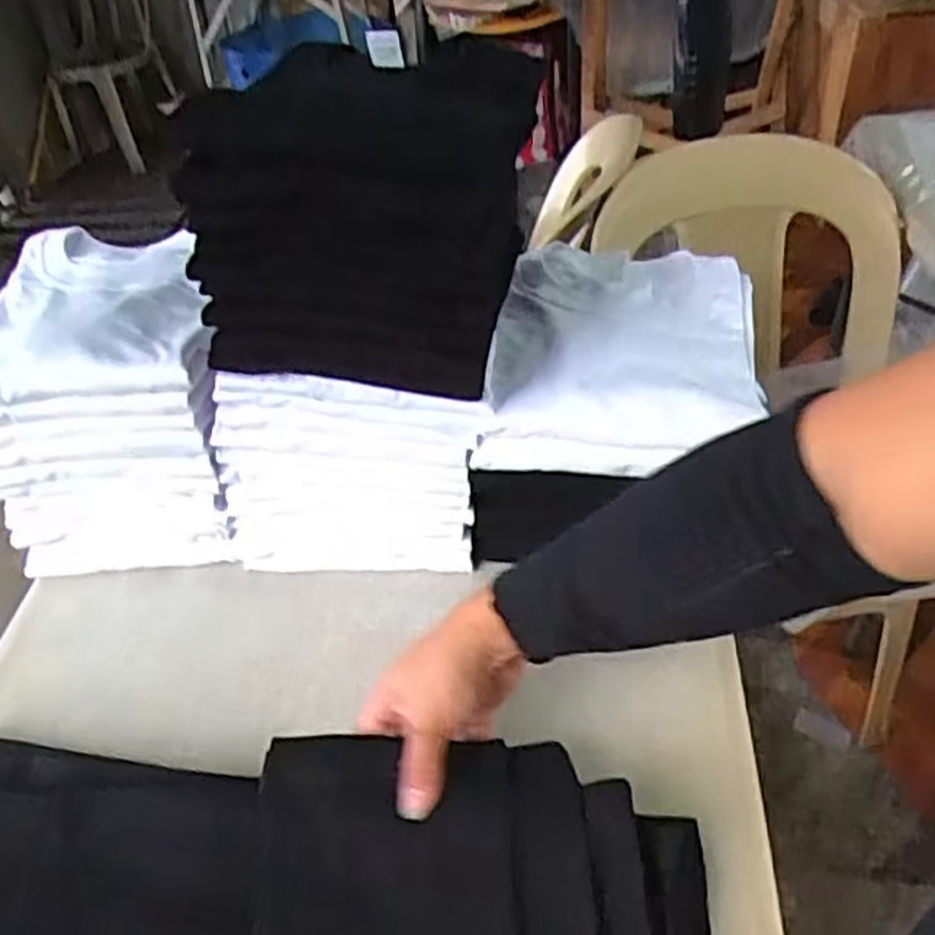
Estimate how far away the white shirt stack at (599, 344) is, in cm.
70.5
